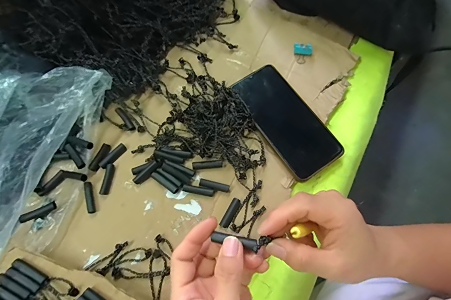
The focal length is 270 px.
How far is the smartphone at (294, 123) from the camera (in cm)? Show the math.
Edge pixels: (251, 73), (323, 168)
True span across the view ≈ 16.0 cm
Span in pixels = √((323 − 251)² + (168 − 73)²) = 119 px
Distance = focal length × true span ÷ span in pixels = 270 × 16.0 ÷ 119 = 36.3 cm
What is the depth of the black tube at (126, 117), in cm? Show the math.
Edge pixels: (118, 107), (133, 130)
True span across the view ≈ 3.7 cm
Span in pixels = √((133 − 118)² + (130 − 107)²) = 27 px
Distance = focal length × true span ÷ span in pixels = 270 × 3.7 ÷ 27 = 37.0 cm
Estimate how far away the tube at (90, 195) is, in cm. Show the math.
Edge pixels: (86, 181), (92, 214)
True span across the view ≈ 3.9 cm
Span in pixels = √((92 − 86)² + (214 − 181)²) = 34 px
Distance = focal length × true span ÷ span in pixels = 270 × 3.9 ÷ 34 = 31.0 cm
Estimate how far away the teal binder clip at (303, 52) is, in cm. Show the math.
Edge pixels: (302, 43), (302, 63)
True span across the view ≈ 3.0 cm
Span in pixels = 63 − 43 = 20 px
Distance = focal length × true span ÷ span in pixels = 270 × 3.0 ÷ 20 = 40.5 cm
